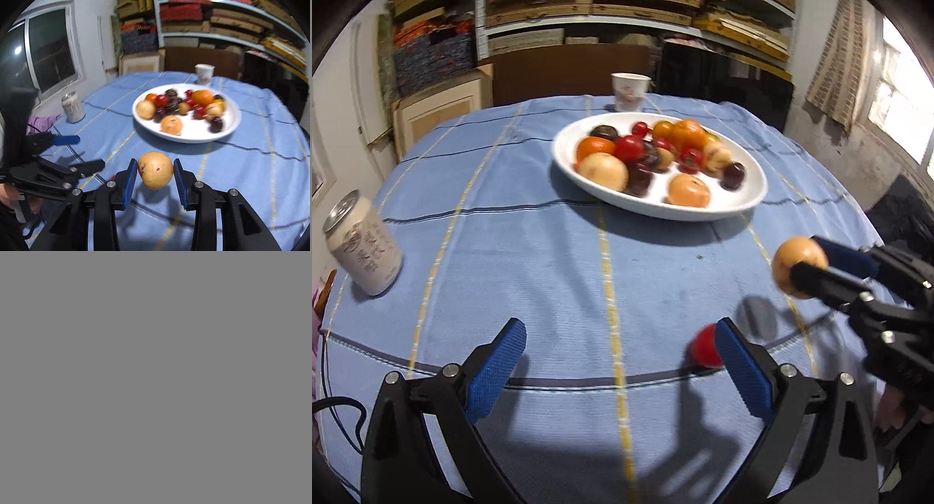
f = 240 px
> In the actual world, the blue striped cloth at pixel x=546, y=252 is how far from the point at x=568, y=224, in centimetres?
3.6
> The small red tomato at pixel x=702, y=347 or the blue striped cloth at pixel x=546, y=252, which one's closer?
small red tomato
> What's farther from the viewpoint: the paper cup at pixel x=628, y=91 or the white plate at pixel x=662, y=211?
paper cup
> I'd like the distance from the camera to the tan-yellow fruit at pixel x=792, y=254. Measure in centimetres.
11.5
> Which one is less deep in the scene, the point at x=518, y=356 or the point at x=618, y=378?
point at x=518, y=356
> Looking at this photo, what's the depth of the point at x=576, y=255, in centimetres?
19.0
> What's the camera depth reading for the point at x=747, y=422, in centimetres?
11.2
